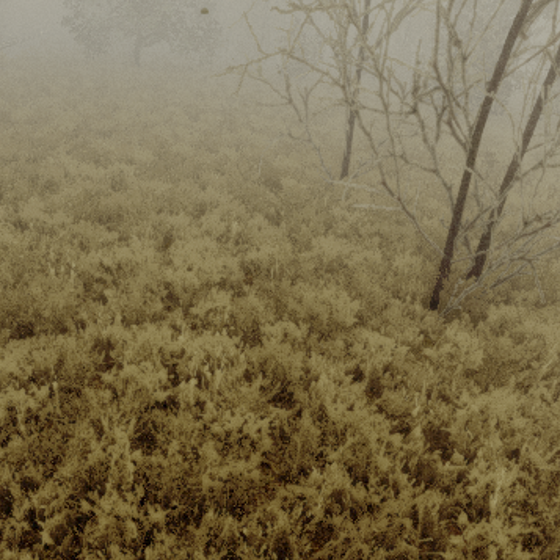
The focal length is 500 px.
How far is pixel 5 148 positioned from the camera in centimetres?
1038

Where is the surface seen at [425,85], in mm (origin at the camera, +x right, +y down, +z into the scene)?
(2284, -3107, 8481)

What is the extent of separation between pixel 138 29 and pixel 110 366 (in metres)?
30.1

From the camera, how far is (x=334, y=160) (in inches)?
512

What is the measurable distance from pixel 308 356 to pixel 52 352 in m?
2.55

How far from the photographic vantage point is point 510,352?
5.19 metres

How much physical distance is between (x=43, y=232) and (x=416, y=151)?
10.6 m

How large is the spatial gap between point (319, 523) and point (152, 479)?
127cm

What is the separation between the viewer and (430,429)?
4622 millimetres

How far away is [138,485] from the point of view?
3476 mm

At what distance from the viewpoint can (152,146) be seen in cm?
1177

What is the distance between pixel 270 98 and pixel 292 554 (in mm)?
19818

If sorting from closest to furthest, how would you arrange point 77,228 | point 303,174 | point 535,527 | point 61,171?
1. point 535,527
2. point 77,228
3. point 61,171
4. point 303,174

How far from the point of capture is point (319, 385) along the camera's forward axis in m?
4.70

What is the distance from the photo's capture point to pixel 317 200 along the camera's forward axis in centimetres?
996

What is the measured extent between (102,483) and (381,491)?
81.7 inches

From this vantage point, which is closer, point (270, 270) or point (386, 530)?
point (386, 530)

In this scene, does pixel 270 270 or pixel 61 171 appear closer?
pixel 270 270

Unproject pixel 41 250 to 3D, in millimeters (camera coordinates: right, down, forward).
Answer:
(-3027, -374, 6063)

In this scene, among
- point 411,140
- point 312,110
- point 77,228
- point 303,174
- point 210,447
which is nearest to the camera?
point 210,447

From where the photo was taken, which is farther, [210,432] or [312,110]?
[312,110]

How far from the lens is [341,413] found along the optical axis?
4.15 metres

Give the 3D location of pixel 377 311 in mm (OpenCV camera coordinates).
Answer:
(1116, 381, 6095)
